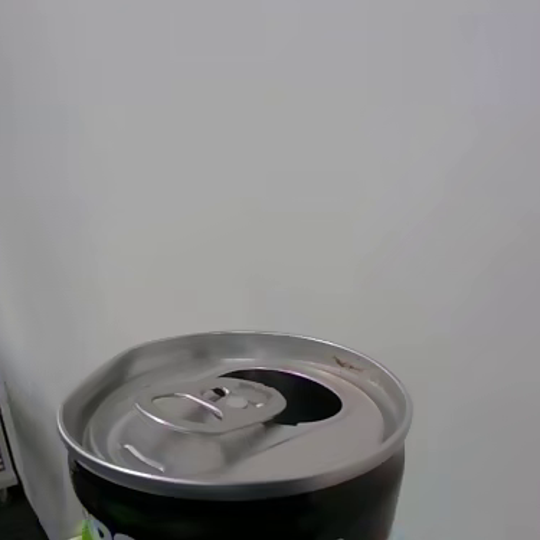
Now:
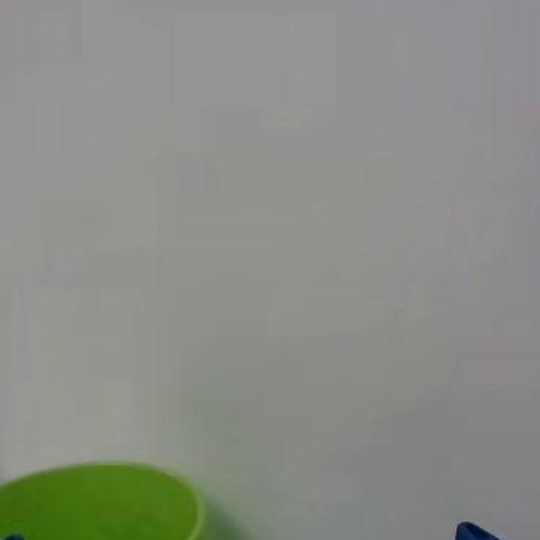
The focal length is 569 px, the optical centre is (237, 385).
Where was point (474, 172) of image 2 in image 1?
[431, 237]
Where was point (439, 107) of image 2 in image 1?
[404, 194]
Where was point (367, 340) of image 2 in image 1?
[381, 362]
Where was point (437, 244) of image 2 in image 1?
[415, 289]
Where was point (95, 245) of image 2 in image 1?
[192, 300]
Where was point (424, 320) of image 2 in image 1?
[414, 344]
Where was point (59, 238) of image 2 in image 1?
[166, 296]
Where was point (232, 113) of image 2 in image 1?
[275, 200]
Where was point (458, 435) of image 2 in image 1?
[447, 429]
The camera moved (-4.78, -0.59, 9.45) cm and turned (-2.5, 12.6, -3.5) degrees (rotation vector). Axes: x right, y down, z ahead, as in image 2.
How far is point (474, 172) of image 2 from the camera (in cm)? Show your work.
Same point in image 1: (431, 237)
Lens distortion: small
Corrected for the turn = (431, 237) rotated by (2.5, -12.6, 3.5) degrees = (309, 226)
Disparity in x = 309 - 474 = -165 px
Pixels from centre = 309 - 237 = 72 px
Depth = (focal length × move right - pixels from centre × move ahead) / disparity = (569 × (-4.78) - 72 × 9.45) / (-165) = (-2719.82 - 680.4) / (-165) = -3400.22 / (-165) = 20.6 cm
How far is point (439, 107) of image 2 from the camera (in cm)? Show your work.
Same point in image 1: (404, 194)
Lens distortion: small
Corrected for the turn = (404, 194) rotated by (2.5, -12.6, 3.5) degrees = (288, 181)
Disparity in x = 288 - 439 = -151 px
Pixels from centre = 288 - 237 = 51 px
Depth = (focal length × move right - pixels from centre × move ahead) / disparity = (569 × (-4.78) - 51 × 9.45) / (-151) = (-2719.82 - 481.95) / (-151) = -3201.77 / (-151) = 21.2 cm
